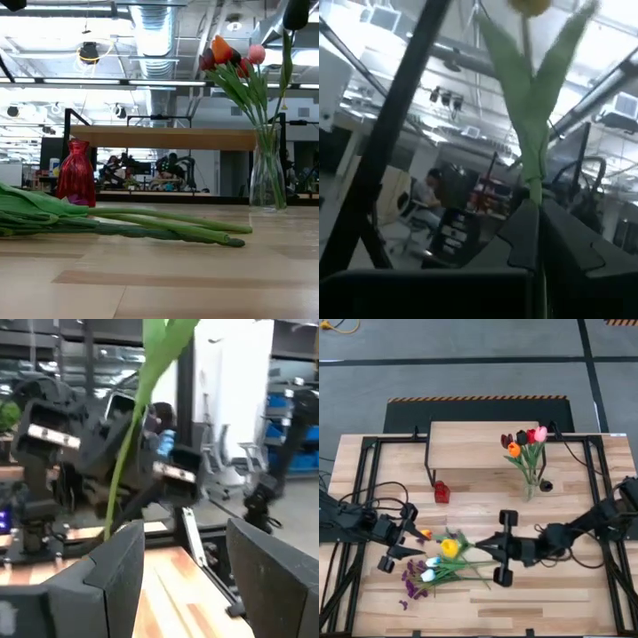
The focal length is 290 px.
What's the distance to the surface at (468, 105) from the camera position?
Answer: 4.92 meters
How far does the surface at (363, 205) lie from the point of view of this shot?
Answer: 0.51 meters
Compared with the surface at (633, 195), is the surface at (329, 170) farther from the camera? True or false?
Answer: true
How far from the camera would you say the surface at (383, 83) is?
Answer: 4.41 meters
